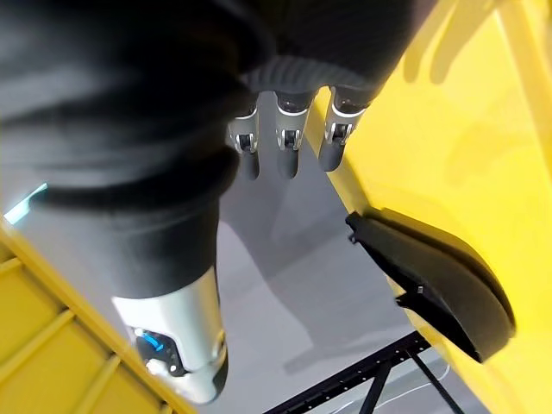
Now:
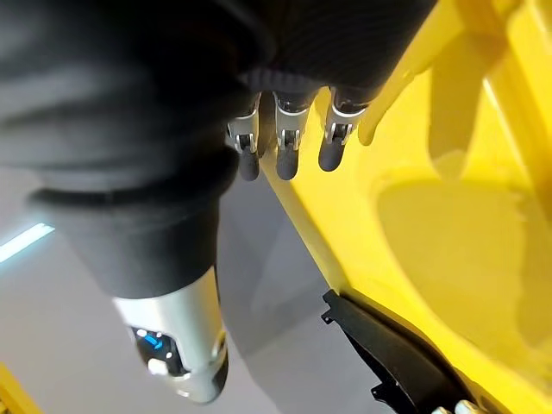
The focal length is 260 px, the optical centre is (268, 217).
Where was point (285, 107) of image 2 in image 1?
on the gripper
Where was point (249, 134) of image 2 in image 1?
on the gripper
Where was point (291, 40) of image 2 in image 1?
on the gripper
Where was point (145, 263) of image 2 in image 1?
on the gripper
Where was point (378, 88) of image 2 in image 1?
on the gripper
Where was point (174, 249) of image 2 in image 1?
on the gripper
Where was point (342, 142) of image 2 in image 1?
on the gripper
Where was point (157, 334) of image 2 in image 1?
on the gripper
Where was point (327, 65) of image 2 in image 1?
on the gripper
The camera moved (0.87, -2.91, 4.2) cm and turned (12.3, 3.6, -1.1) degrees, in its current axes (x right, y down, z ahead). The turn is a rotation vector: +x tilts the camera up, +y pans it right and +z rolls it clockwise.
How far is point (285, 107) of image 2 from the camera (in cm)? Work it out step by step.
In image 1: it moves with the camera, so can't triangulate
Depth by eye ≈ 13.8 cm
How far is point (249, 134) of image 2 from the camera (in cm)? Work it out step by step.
In image 1: it moves with the camera, so can't triangulate
Depth by eye ≈ 16.2 cm
